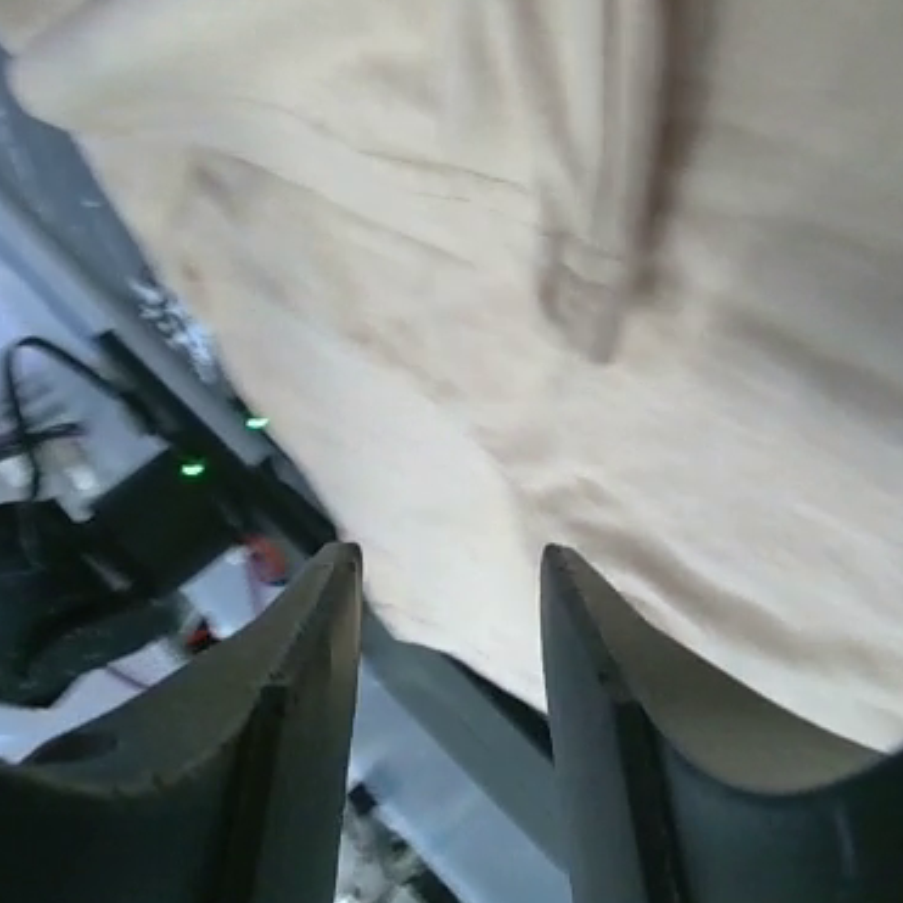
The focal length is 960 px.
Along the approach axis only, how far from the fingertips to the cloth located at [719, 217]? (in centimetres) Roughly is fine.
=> Approx. 4 centimetres.
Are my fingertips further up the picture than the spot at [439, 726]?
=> Yes.
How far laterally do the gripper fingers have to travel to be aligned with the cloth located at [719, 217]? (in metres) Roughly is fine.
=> 0.04 metres to the right, roughly.
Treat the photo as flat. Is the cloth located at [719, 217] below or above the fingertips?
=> In the photo, the cloth located at [719, 217] is above the fingertips.
